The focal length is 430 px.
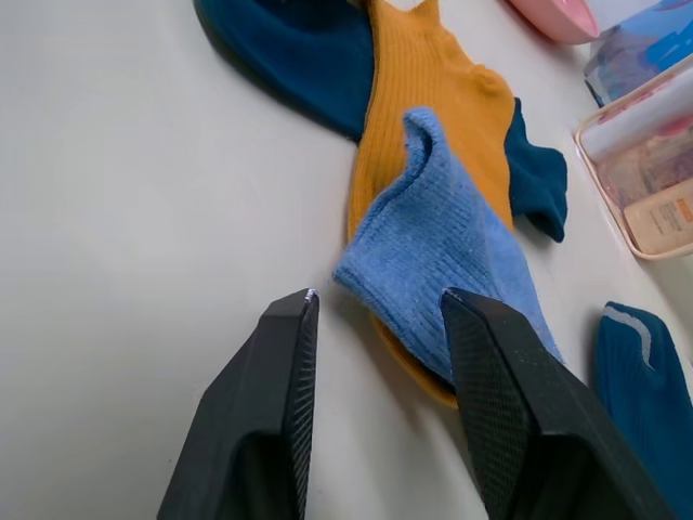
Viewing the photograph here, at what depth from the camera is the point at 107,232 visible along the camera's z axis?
0.282 ft

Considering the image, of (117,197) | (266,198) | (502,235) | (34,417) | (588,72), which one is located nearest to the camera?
(34,417)

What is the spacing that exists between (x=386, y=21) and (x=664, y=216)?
0.226 metres

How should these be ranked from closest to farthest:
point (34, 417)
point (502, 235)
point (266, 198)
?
point (34, 417) → point (266, 198) → point (502, 235)

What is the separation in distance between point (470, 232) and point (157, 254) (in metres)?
0.083

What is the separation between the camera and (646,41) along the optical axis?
38.5 cm

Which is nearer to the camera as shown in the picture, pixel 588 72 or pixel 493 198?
pixel 493 198

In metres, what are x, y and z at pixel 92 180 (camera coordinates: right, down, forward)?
(-0.053, -0.016, 0.089)

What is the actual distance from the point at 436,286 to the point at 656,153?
0.850 ft

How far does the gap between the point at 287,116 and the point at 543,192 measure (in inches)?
4.98

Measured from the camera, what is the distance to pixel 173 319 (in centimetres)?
8.6

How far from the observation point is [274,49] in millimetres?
134

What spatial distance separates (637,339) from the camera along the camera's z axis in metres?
0.187

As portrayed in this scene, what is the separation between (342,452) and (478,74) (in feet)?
0.661

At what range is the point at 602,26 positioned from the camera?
1.414 ft

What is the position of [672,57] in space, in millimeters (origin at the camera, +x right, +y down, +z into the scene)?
(291, -177, 372)

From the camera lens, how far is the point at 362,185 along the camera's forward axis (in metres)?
0.131

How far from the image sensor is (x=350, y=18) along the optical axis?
17.0cm

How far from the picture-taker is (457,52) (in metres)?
0.223

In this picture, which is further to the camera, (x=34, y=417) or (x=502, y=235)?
(x=502, y=235)

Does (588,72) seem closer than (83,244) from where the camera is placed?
No

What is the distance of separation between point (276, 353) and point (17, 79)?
0.264ft

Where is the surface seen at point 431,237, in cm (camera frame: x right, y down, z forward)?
(2.4, -0.6, 12.0)
